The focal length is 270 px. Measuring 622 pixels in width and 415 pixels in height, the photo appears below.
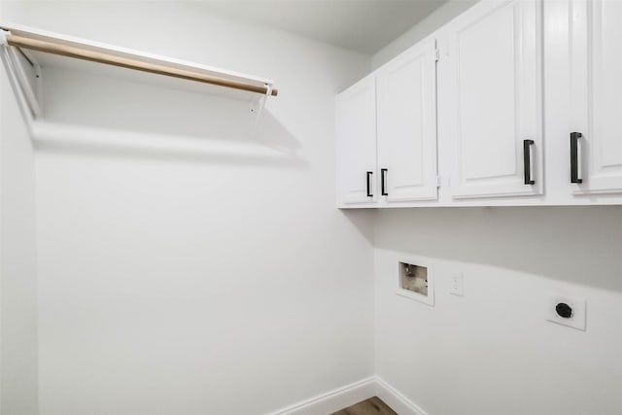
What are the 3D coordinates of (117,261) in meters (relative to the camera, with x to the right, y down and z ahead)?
(-0.98, 0.28, 1.38)

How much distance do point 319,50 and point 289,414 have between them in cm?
247

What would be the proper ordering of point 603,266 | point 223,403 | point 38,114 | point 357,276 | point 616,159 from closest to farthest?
point 616,159 < point 603,266 < point 38,114 < point 223,403 < point 357,276

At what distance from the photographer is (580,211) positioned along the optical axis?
41.7 inches

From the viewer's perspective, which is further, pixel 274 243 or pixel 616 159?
pixel 274 243

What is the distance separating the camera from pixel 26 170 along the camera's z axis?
117 centimetres

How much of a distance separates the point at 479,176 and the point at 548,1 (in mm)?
585

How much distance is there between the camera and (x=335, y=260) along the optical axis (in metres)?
1.96

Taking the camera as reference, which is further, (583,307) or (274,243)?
(274,243)

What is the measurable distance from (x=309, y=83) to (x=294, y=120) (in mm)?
296

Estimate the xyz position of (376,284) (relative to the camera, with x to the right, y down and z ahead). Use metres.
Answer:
(0.50, 0.59, 2.09)

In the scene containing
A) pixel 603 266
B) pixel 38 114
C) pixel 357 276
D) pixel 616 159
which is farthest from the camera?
pixel 357 276

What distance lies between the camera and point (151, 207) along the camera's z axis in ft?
4.77

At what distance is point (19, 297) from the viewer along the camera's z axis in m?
1.11

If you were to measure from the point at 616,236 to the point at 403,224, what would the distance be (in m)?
0.99

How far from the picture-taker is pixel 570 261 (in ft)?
3.59

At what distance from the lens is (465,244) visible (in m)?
1.49

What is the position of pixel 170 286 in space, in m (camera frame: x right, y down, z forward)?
(-0.77, 0.43, 1.50)

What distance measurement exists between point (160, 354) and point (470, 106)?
1931 millimetres

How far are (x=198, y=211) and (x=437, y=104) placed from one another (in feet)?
4.44

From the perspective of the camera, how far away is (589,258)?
1.04 meters

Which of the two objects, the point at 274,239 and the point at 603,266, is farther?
the point at 274,239

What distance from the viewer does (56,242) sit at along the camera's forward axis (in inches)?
50.3
